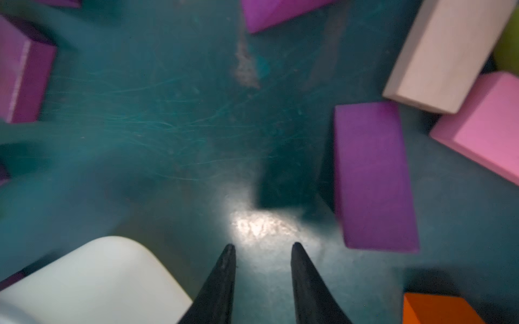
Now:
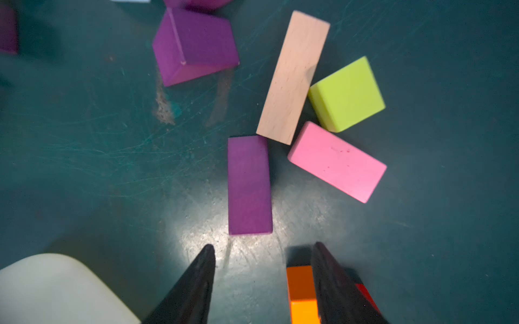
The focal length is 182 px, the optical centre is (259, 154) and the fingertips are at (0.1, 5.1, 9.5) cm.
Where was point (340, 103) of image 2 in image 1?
out of view
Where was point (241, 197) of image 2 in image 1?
[362, 193]
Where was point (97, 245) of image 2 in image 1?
[164, 233]
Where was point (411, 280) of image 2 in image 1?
out of view
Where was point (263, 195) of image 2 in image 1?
[399, 192]
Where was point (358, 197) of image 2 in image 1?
out of view
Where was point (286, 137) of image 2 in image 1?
[450, 100]
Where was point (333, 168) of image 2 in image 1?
out of view
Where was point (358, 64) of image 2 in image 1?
out of view
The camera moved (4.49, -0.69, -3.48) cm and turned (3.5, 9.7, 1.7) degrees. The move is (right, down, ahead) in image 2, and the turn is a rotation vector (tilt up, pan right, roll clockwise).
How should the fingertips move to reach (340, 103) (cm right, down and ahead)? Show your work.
In image 1: out of view, so can't triangulate
Depth by eye ≈ 10.3 cm
Right of the camera ≈ 4.6 cm
Down from the camera ≈ -2.7 cm
Offset = (right, down, depth) − fingertips = (4.6, -2.7, 10.3) − (0.1, 5.1, 9.5) = (4.5, -7.8, 0.8) cm
Would the fingertips close on that exact spot? no
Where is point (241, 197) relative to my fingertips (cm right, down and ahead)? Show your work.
In image 1: (362, 193)
Lens distortion: small
Without the rotation = (362, 193) rotated by (-3.5, -9.7, -1.7) degrees = (327, 199)
Parallax in x = 327 − 241 = 86 px
Pixels from centre = 327 − 259 = 68 px
Depth = (focal length × move right − pixels from centre × move ahead) ÷ parallax = (182 × 4.49 − 68 × (-3.48)) ÷ 86 = (817.18 − (-236.64)) ÷ 86 = 1053.82 ÷ 86 = 12.3 cm
Right of the camera ≈ -1.2 cm
Down from the camera ≈ 2.7 cm
Offset = (right, down, depth) − fingertips = (-1.2, 2.7, 12.3) − (0.1, 5.1, 9.5) = (-1.3, -2.4, 2.8) cm
Would the fingertips close on that exact spot? no
